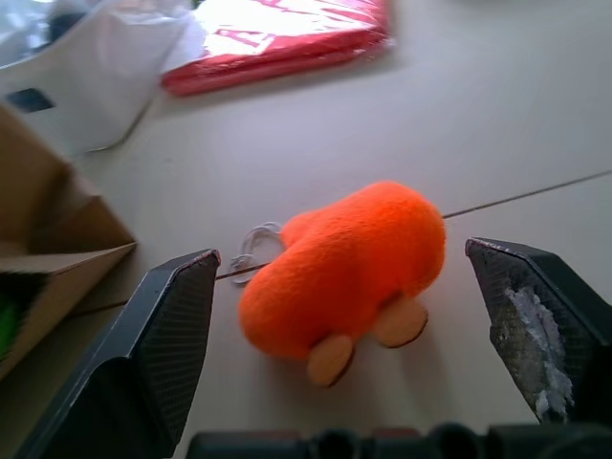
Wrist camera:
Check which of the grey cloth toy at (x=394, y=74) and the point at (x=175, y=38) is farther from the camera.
Not in view
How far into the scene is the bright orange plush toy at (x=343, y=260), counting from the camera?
0.148 meters
